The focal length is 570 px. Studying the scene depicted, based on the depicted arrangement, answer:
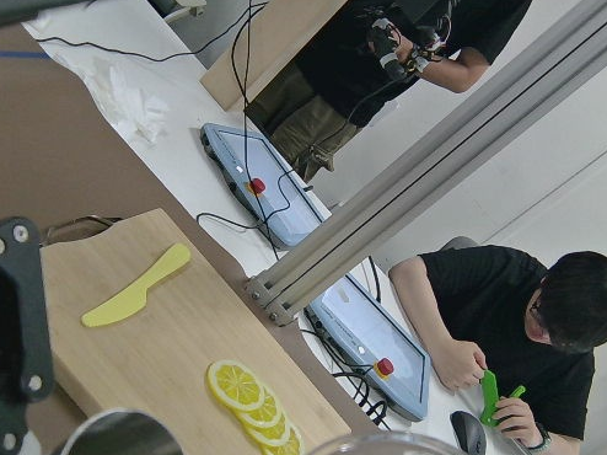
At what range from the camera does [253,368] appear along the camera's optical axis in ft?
1.874

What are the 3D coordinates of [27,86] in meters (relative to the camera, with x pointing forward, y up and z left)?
(0.636, 0.152, 0.297)

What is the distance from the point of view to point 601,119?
2.246 m

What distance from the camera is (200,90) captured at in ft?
4.207

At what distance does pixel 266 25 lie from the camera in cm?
123.7

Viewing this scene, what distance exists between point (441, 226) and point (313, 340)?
1.743m

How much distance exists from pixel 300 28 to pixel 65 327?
3.093 feet

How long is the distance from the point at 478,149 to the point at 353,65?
1058 millimetres

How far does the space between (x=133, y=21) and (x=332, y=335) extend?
80.6 centimetres

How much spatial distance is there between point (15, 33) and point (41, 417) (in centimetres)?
48.3

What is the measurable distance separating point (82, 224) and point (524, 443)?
1.086 metres

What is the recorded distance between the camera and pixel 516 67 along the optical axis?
1.764ft

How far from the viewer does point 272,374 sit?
587 millimetres

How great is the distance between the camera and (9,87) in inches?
24.10

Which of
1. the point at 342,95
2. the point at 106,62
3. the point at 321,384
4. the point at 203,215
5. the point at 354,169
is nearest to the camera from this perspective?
the point at 321,384

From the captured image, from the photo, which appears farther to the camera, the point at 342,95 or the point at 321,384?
the point at 342,95

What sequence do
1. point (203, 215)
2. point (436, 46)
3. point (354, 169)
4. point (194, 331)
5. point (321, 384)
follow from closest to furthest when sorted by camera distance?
point (194, 331) < point (321, 384) < point (203, 215) < point (436, 46) < point (354, 169)

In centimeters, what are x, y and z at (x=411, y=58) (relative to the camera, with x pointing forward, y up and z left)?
(141.8, 42.1, -26.8)

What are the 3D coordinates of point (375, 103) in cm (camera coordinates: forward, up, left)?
(165.0, 35.8, -20.9)

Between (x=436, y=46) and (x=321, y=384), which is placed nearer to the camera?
(x=321, y=384)

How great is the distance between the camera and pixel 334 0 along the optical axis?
3.926ft

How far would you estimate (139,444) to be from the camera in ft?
0.532

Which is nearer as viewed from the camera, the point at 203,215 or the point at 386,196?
the point at 386,196
